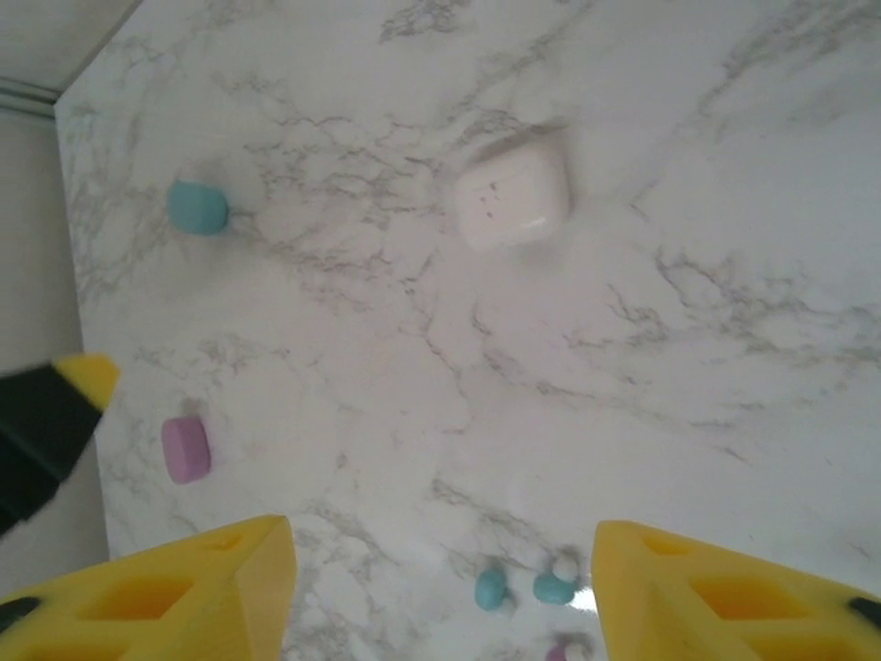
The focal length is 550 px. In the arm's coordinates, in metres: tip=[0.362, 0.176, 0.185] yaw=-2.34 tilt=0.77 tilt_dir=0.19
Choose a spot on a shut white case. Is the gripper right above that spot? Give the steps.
Shut white case: pixel (510, 200)
Spot straight below the gripper: (702, 405)
Error right in the picture ≈ -0.079 m
Error up in the picture ≈ 0.092 m
Picture right, in the arm's axes = (cos(yaw), sin(yaw)) = (cos(-2.34), sin(-2.34)) = (-0.696, -0.718)
Picture up, in the arm's axes = (-sin(yaw), cos(yaw)) = (0.718, -0.696)
Move = error right × picture right + error up × picture up = -0.079 × (-0.696, -0.718) + 0.092 × (0.718, -0.696) = (0.121, -0.007) m
Goal = tip + move = (0.362, 0.176) + (0.121, -0.007) = (0.483, 0.169) m
Distance to move = √(0.121² + (-0.007)²) = 0.121 m
Lined up (within 0.02 m)? 0.121 ≥ 0.02, so no
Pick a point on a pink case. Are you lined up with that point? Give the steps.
Pink case: pixel (183, 449)
Spot straight below the gripper: (702, 405)
Error right in the picture ≈ -0.411 m
Error up in the picture ≈ -0.080 m
Picture right, in the arm's axes = (cos(yaw), sin(yaw)) = (cos(-2.34), sin(-2.34)) = (-0.696, -0.718)
Picture up, in the arm's axes = (-sin(yaw), cos(yaw)) = (0.718, -0.696)
Move = error right × picture right + error up × picture up = -0.411 × (-0.696, -0.718) + (-0.080) × (0.718, -0.696) = (0.229, 0.351) m
Goal = tip + move = (0.362, 0.176) + (0.229, 0.351) = (0.591, 0.527) m
Distance to move = √(0.229² + 0.351²) = 0.419 m
Lined up (within 0.02 m)? 0.419 ≥ 0.02, so no
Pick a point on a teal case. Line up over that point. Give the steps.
Teal case: pixel (200, 208)
Spot straight below the gripper: (702, 405)
Error right in the picture ≈ -0.357 m
Error up in the picture ≈ 0.120 m
Picture right, in the arm's axes = (cos(yaw), sin(yaw)) = (cos(-2.34), sin(-2.34)) = (-0.696, -0.718)
Picture up, in the arm's axes = (-sin(yaw), cos(yaw)) = (0.718, -0.696)
Move = error right × picture right + error up × picture up = -0.357 × (-0.696, -0.718) + 0.120 × (0.718, -0.696) = (0.335, 0.173) m
Goal = tip + move = (0.362, 0.176) + (0.335, 0.173) = (0.697, 0.349) m
Distance to move = √(0.335² + 0.173²) = 0.377 m
Lined up already (within 0.02 m)? 0.377 ≥ 0.02, so no
